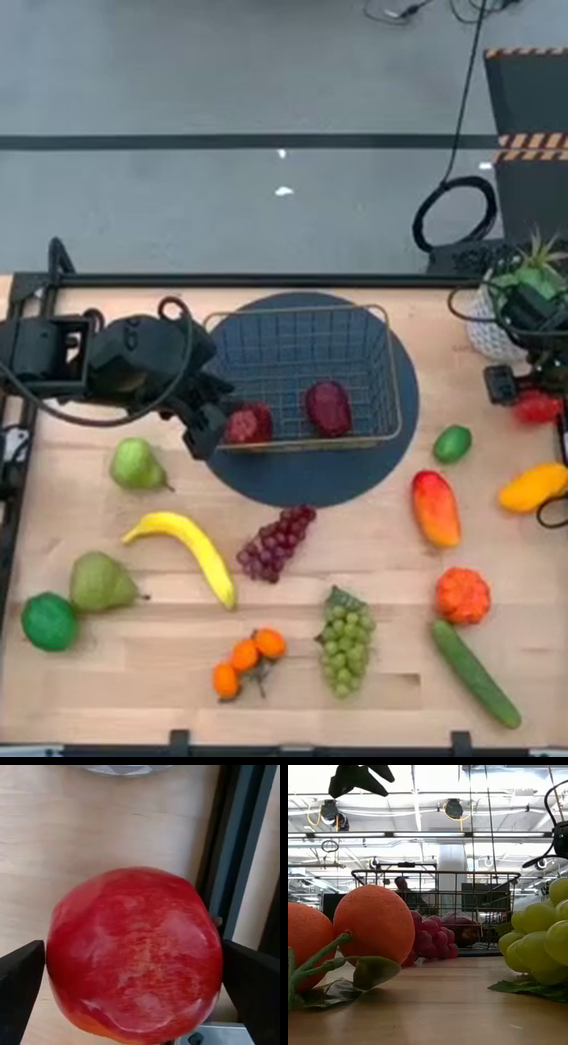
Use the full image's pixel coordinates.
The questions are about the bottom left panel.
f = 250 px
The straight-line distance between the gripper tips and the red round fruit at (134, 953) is 2.6 cm.
